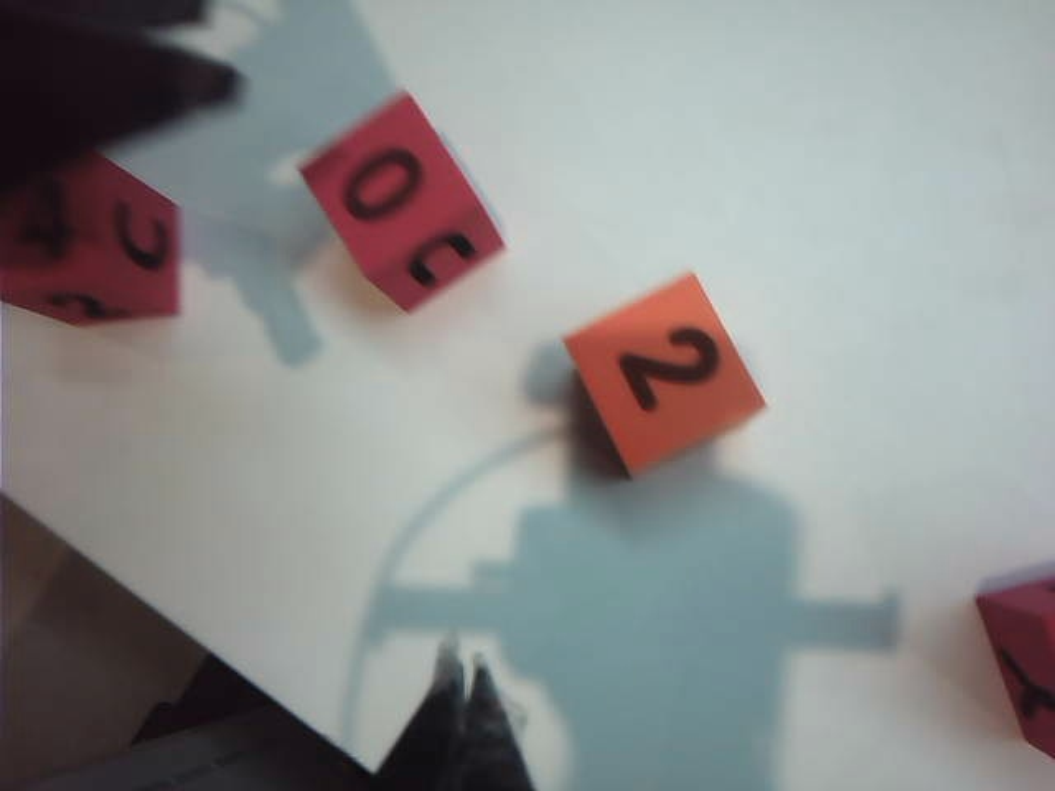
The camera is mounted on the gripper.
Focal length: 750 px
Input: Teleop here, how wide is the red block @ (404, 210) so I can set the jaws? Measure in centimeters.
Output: 4.9 centimeters.
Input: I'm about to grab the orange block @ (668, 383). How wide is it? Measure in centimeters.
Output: 4.9 centimeters.
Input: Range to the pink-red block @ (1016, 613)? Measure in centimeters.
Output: 24.4 centimeters.
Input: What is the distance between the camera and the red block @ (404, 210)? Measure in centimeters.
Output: 27.2 centimeters.
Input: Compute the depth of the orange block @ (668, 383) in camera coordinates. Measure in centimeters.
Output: 25.0 centimeters.
